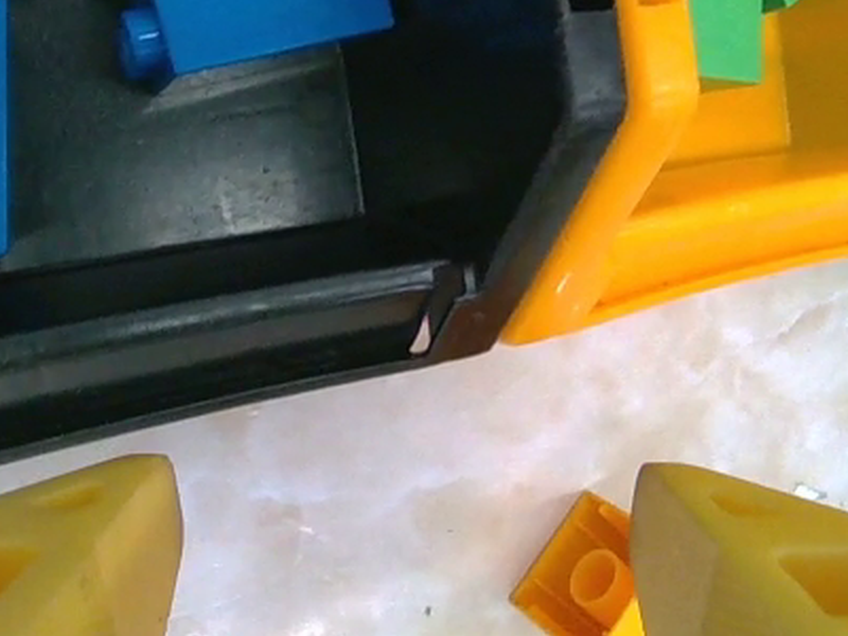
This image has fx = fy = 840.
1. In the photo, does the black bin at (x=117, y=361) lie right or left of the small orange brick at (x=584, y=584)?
left
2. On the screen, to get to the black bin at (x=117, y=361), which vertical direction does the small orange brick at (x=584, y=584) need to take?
up
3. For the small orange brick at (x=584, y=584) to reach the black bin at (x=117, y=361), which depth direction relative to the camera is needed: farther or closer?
closer
